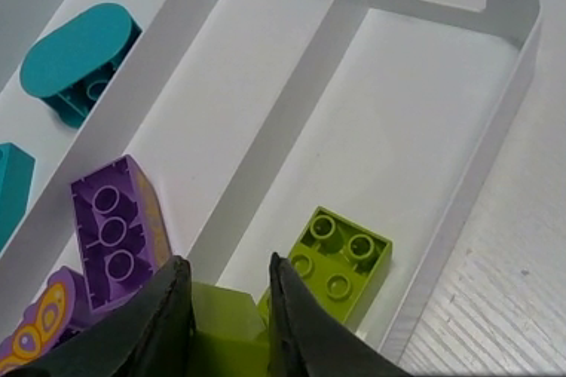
distance camera to the yellow-green lego at (222, 362) - 5.4 inches
